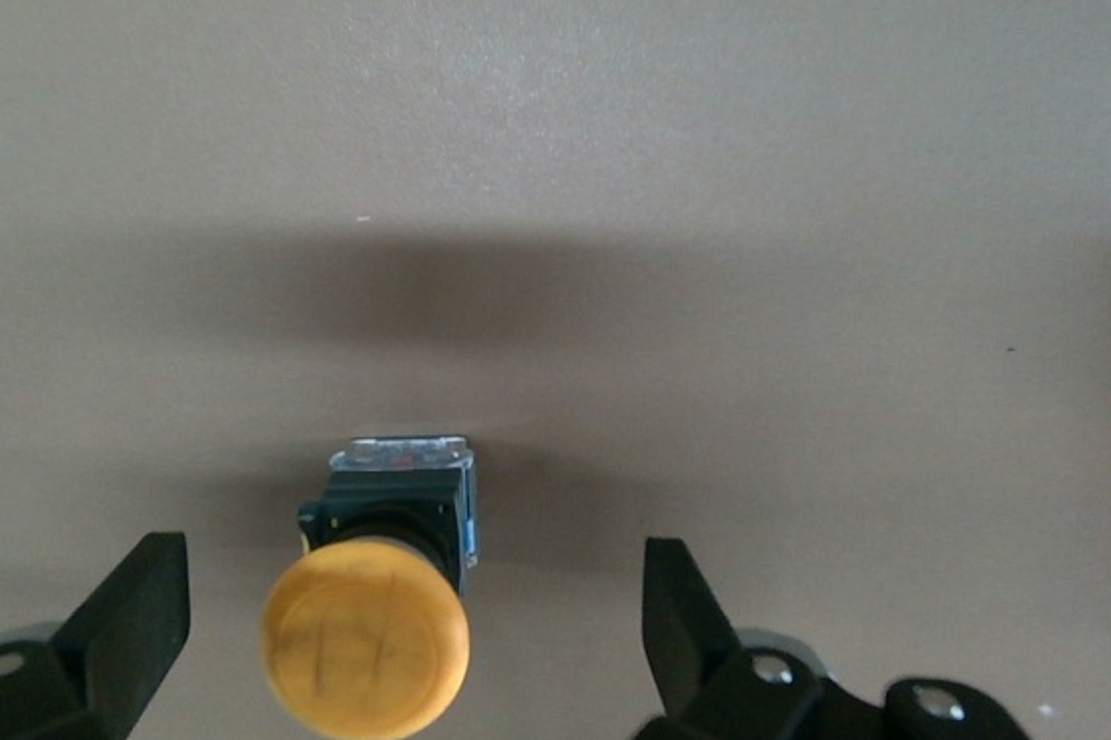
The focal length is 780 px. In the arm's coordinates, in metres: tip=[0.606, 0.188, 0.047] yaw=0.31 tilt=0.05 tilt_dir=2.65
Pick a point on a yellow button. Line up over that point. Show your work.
Yellow button: at (363, 624)
Spot straight below the gripper: (423, 558)
Error right in the image ≈ -0.008 m
Error up in the image ≈ -0.001 m
Image right, in the arm's axes = (cos(yaw), sin(yaw)) = (cos(0.31), sin(0.31)) = (0.952, 0.305)
Image up, in the arm's axes = (-sin(yaw), cos(yaw)) = (-0.305, 0.952)
Move = error right × image right + error up × image up = -0.008 × (0.952, 0.305) + (-0.001) × (-0.305, 0.952) = (-0.007, -0.003) m
Target = tip + move = (0.606, 0.188) + (-0.007, -0.003) = (0.599, 0.185) m
Distance to move = √((-0.007)² + (-0.003)²) = 0.008 m
Already lined up (within 0.02 m)? 0.008 < 0.02, so yes
